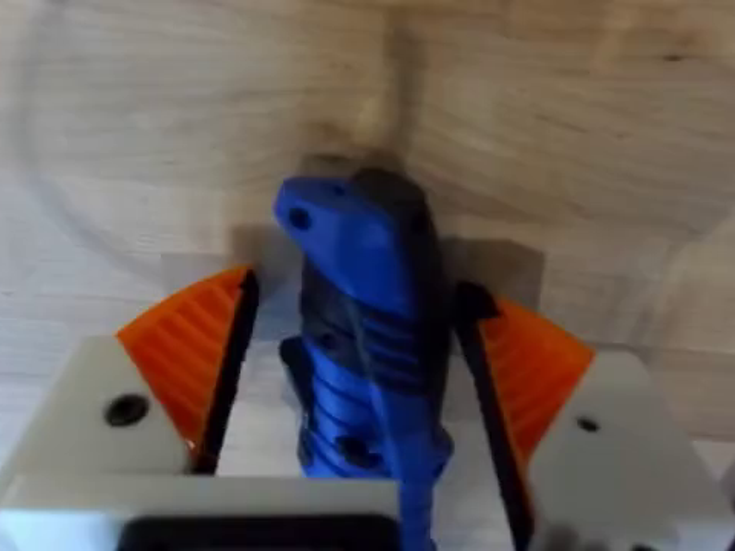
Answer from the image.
Q1. Tell me if point (449, 224) is beyond 9 cm from the camera. (Y/N)
A1. Y

Q2. If you stretched a string from point (426, 178) straight to point (378, 348), how long would it be?
A2. Somewhere around 5.7 cm.

Q3. Measure the straight-line distance from point (630, 187) to point (535, 94).
A3. About 4.7 cm.

